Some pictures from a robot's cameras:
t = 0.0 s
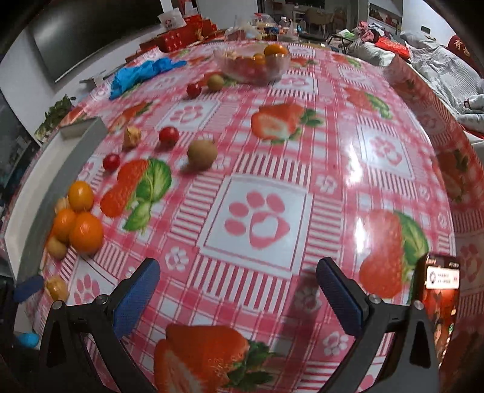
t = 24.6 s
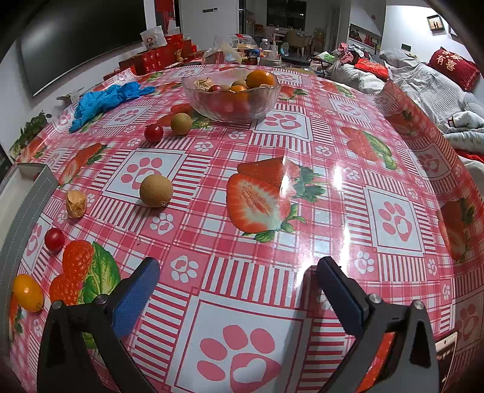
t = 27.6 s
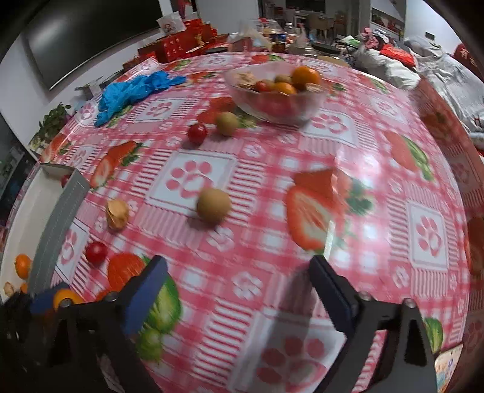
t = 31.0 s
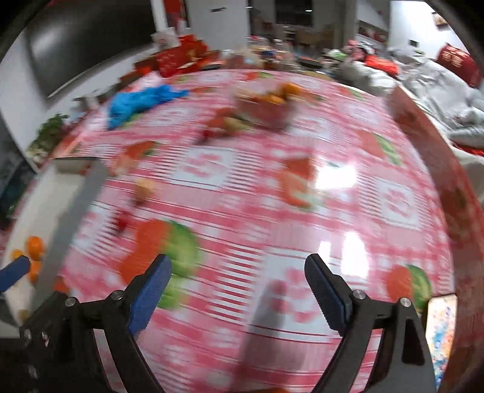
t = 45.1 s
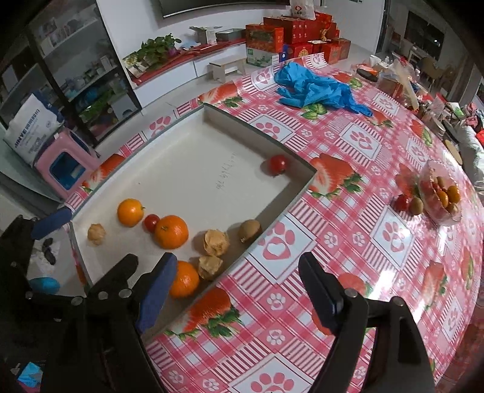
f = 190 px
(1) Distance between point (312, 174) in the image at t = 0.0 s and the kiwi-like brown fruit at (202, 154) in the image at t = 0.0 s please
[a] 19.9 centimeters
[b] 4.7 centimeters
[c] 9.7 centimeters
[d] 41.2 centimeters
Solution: [c] 9.7 centimeters
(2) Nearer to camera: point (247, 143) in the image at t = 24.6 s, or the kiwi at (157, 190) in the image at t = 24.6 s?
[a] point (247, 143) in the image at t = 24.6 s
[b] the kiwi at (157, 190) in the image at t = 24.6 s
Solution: [b] the kiwi at (157, 190) in the image at t = 24.6 s
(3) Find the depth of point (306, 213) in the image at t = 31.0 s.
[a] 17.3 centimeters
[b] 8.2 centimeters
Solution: [a] 17.3 centimeters
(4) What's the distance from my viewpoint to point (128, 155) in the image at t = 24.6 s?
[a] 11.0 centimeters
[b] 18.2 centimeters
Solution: [b] 18.2 centimeters
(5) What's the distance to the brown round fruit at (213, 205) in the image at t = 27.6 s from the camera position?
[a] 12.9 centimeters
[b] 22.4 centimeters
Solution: [a] 12.9 centimeters
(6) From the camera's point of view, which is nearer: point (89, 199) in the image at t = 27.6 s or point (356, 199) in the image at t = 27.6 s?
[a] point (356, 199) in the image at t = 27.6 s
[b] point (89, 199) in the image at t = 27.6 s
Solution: [a] point (356, 199) in the image at t = 27.6 s
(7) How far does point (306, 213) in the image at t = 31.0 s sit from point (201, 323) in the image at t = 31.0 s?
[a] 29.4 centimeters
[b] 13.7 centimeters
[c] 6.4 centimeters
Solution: [b] 13.7 centimeters
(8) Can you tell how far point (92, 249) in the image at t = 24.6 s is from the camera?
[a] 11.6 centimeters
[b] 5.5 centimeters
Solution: [a] 11.6 centimeters
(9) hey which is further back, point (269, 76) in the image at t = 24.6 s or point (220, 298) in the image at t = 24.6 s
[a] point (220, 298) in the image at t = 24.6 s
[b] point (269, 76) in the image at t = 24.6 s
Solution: [b] point (269, 76) in the image at t = 24.6 s
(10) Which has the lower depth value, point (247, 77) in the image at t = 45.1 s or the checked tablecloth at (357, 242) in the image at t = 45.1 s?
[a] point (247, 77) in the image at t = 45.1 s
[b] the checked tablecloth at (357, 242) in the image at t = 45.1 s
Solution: [b] the checked tablecloth at (357, 242) in the image at t = 45.1 s
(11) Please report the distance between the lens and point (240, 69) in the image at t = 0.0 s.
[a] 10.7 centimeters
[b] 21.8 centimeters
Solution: [b] 21.8 centimeters
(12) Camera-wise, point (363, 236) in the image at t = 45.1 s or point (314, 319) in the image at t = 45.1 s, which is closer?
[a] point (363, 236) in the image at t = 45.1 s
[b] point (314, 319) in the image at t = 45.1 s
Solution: [b] point (314, 319) in the image at t = 45.1 s
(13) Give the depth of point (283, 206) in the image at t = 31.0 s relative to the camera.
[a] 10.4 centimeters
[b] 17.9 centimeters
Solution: [b] 17.9 centimeters
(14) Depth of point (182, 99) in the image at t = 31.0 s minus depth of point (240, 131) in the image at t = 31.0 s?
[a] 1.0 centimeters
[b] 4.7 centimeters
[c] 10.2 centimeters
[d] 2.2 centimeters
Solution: [c] 10.2 centimeters
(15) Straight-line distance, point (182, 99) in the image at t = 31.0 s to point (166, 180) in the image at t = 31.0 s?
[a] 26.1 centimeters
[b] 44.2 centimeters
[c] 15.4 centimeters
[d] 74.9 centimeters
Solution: [a] 26.1 centimeters
